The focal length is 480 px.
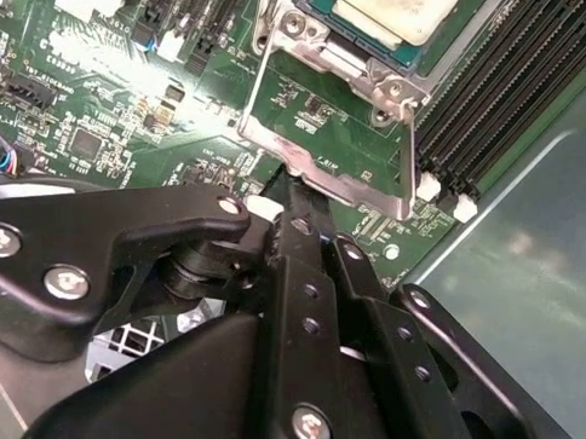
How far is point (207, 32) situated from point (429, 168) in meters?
0.104

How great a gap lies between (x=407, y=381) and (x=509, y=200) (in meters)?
0.152

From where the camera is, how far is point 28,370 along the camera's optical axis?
63 millimetres

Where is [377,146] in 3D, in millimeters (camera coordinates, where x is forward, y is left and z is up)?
(206, -35, 31)

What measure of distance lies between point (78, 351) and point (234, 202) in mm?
59

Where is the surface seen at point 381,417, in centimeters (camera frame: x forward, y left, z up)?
(8.1, -1.5, -3.3)

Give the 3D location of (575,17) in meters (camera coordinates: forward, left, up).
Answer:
(0.182, -0.104, 0.074)

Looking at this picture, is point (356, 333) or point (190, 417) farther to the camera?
point (356, 333)

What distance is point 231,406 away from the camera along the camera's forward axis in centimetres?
6.7

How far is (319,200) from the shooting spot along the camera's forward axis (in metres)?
0.153

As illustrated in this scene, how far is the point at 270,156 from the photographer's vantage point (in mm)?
206

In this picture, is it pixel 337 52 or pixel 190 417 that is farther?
pixel 337 52

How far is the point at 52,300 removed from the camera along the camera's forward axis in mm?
64

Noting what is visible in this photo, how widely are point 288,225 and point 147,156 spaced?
4.07 inches

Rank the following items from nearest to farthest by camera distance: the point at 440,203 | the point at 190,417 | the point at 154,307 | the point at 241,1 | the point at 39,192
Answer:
the point at 190,417 → the point at 154,307 → the point at 241,1 → the point at 440,203 → the point at 39,192

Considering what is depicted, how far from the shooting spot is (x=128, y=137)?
19.8cm

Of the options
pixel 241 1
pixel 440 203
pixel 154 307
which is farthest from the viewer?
pixel 440 203

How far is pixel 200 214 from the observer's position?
0.104 m

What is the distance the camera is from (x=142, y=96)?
0.189m

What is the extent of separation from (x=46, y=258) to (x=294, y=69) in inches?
5.46

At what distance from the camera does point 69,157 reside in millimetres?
201

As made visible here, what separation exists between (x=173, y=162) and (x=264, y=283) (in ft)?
0.403
